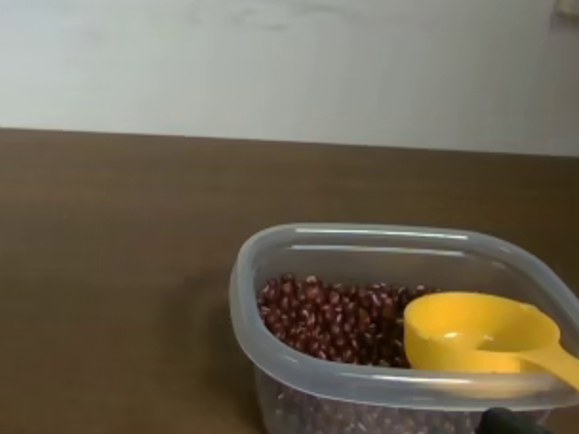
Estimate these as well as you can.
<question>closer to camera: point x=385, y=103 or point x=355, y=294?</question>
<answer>point x=355, y=294</answer>
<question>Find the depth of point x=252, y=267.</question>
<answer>about 0.306 m</answer>
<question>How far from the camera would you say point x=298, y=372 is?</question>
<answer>about 0.253 m</answer>
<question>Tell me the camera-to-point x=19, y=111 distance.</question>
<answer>about 0.582 m</answer>
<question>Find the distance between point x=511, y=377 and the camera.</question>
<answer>about 0.263 m</answer>
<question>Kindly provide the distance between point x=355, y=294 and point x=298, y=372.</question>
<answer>about 0.099 m</answer>
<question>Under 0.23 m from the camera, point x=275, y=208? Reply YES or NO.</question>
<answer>NO</answer>
